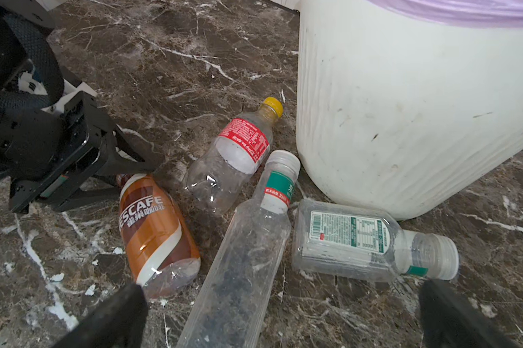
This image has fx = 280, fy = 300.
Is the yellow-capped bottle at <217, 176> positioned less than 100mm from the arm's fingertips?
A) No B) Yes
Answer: A)
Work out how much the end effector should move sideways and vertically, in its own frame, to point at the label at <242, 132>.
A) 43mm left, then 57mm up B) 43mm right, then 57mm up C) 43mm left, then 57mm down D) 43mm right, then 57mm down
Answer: C)
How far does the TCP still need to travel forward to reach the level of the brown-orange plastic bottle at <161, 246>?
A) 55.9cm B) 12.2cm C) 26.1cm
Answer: B)
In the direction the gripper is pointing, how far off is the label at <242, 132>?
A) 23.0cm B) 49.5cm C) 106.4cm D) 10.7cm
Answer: A)
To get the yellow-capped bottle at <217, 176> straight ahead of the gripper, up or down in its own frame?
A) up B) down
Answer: B)
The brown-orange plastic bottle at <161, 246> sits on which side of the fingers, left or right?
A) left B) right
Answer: A)
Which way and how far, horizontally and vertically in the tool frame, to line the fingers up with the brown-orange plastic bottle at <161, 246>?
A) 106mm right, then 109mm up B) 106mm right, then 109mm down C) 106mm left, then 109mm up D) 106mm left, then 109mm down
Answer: D)
